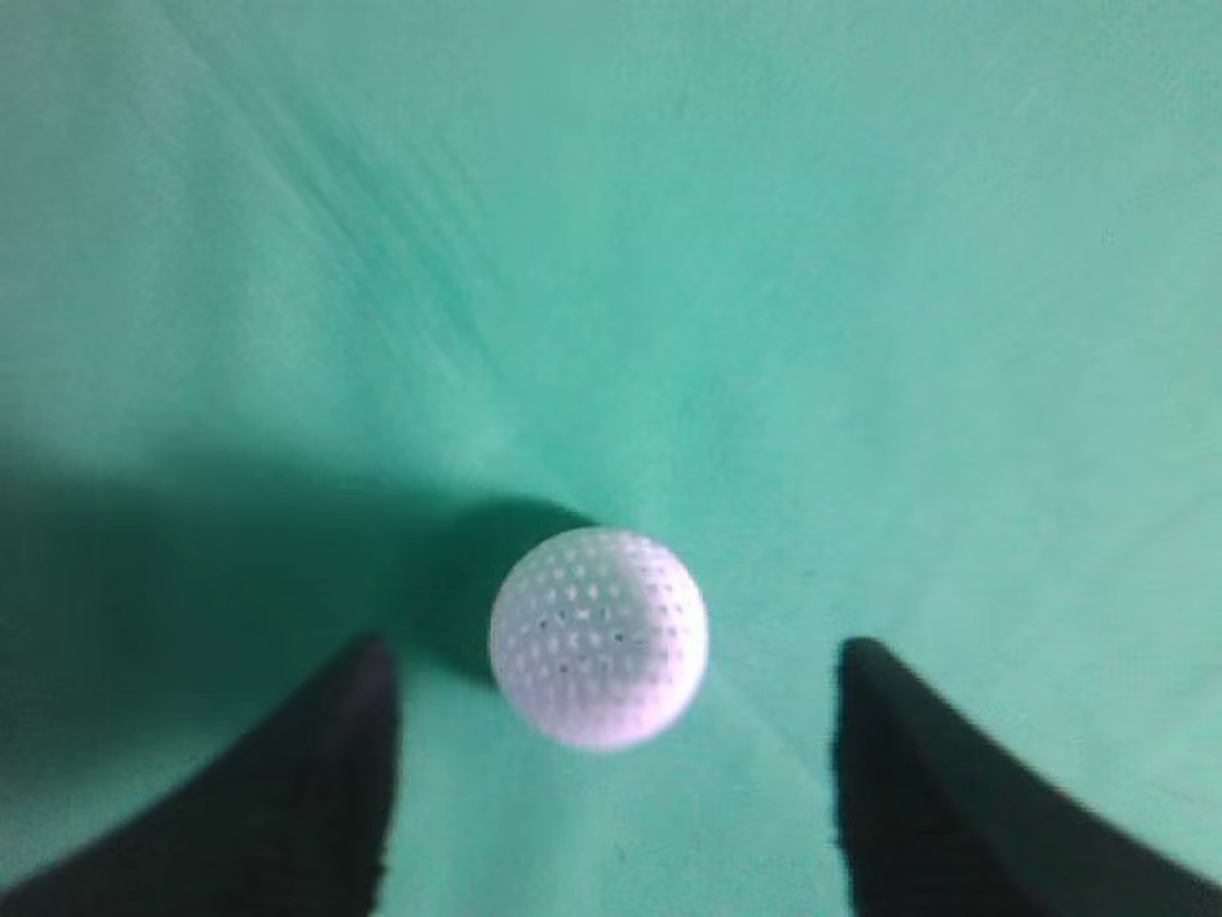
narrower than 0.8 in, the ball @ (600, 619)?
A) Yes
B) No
B
